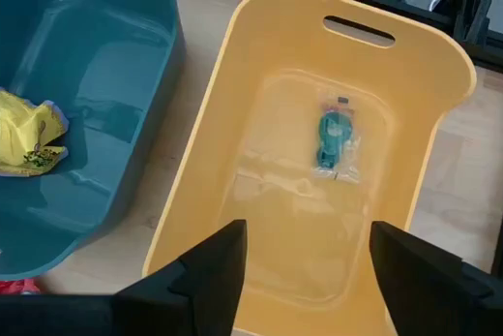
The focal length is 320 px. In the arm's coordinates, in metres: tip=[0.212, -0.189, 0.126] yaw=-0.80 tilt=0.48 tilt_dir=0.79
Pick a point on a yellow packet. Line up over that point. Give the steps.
Yellow packet: at (14, 135)
Spot straight below the gripper: (297, 222)
Gap right in the picture ≈ -0.191 m
Gap up in the picture ≈ 0.057 m
Picture right, in the arm's axes = (cos(yaw), sin(yaw)) = (cos(-0.80), sin(-0.80)) = (0.697, -0.717)
Picture up, in the arm's axes = (-sin(yaw), cos(yaw)) = (0.717, 0.697)
Move = gap right · picture right + gap up · picture up = -0.191 · (0.697, -0.717) + 0.057 · (0.717, 0.697) = (-0.092, 0.177) m
Target = tip + move = (0.212, -0.189) + (-0.092, 0.177) = (0.120, -0.012) m
Distance to move = √((-0.092)² + 0.177²) = 0.199 m
Lined up before the move (within 0.02 m)? 0.199 ≥ 0.02, so no
